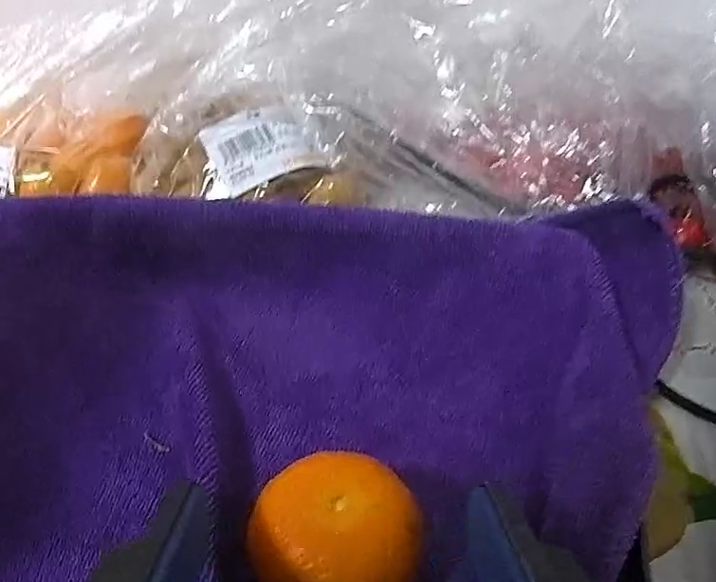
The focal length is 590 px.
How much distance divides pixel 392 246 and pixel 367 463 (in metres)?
0.085

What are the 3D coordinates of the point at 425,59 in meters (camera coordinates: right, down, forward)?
(0.030, -0.102, 0.243)

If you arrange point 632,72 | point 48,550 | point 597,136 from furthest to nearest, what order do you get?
1. point 597,136
2. point 632,72
3. point 48,550

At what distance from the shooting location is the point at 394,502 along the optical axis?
0.389 feet

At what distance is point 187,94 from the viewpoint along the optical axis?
10.42 inches

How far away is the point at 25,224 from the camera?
21.4 centimetres

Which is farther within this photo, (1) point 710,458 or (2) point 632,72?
(2) point 632,72

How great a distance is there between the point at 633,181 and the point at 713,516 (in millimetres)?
124

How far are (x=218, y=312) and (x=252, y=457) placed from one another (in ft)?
0.213

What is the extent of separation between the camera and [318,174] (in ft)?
0.795

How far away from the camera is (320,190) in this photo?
0.769ft

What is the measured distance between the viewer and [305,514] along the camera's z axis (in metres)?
0.116

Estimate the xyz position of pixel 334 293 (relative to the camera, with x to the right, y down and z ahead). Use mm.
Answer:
(-8, 1, 199)

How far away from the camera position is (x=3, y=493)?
0.475 ft

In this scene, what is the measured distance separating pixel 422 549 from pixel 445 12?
219 millimetres

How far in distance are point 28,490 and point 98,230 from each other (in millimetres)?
105

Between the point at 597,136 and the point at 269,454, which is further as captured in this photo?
the point at 597,136

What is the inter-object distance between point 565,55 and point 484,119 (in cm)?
4.5

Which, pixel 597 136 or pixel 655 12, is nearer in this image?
pixel 655 12

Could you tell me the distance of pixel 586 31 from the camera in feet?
0.628

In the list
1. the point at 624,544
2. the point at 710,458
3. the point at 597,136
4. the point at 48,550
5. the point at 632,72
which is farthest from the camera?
the point at 597,136

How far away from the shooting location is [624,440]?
4.94 inches

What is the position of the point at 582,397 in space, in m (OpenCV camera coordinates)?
(0.059, 0.027, 0.143)
